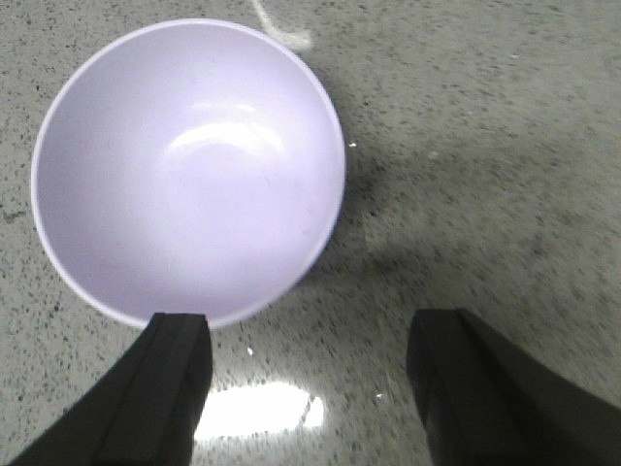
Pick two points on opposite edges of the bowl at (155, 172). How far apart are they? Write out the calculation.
Physical span ~ 13.4 cm
Endpoints: (32, 171), (344, 175)
Apparent span = sqrt((344 - 32)**2 + (175 - 171)**2) = 312 px
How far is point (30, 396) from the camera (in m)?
0.25
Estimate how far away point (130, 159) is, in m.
0.24
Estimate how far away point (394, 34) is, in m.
0.28
